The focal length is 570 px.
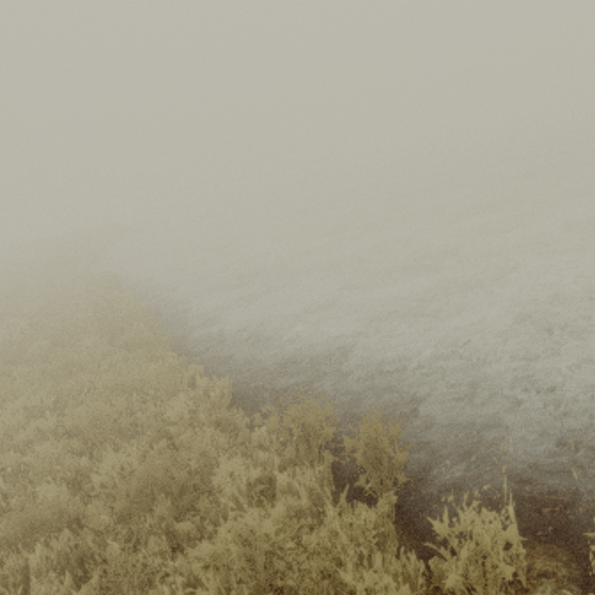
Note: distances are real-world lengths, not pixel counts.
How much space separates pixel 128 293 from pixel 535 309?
10.6 metres

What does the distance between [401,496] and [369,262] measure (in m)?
9.24

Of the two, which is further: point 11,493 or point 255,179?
point 255,179

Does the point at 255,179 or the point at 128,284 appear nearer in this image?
the point at 128,284

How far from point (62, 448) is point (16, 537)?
181 centimetres

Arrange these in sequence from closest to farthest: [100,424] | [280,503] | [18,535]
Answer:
[280,503] < [18,535] < [100,424]

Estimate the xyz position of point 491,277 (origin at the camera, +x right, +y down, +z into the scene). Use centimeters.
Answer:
(359, -39, 1010)

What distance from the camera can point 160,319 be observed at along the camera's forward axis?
1293 cm

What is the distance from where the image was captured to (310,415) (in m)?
5.15

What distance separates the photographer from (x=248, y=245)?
20.9 metres

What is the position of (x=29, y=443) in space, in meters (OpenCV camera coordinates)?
(-3.13, 1.68, 7.47)

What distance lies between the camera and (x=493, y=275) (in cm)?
1018

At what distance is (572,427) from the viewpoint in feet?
16.4

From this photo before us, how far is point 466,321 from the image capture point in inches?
325

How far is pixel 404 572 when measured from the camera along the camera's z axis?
3.66m

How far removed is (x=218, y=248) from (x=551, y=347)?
1640 centimetres

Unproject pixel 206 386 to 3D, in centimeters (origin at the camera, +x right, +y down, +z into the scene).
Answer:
(-112, 110, 765)

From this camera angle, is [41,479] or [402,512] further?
[41,479]

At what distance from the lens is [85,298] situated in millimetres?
16338

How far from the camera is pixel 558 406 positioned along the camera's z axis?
5399 mm

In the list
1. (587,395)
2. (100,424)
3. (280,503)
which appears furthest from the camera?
(100,424)
